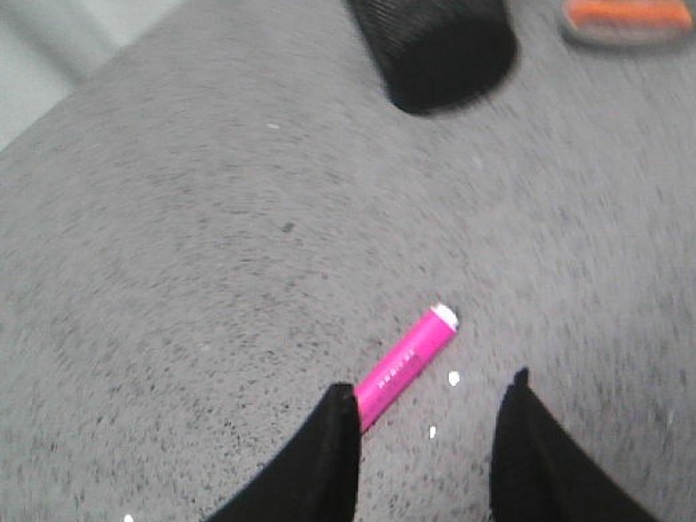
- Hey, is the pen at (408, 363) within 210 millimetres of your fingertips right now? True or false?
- true
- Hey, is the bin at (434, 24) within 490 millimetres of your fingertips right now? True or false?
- true
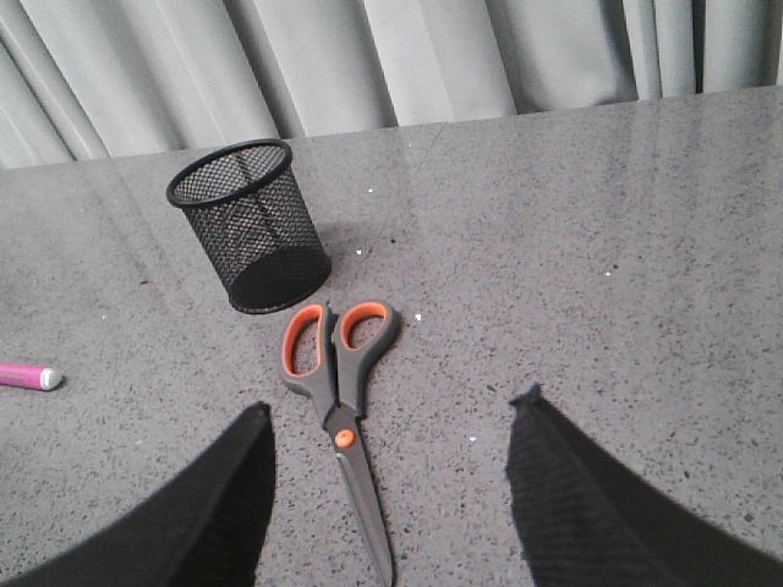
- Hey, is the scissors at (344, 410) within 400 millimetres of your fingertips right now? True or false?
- true
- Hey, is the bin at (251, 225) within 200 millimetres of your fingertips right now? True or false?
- false
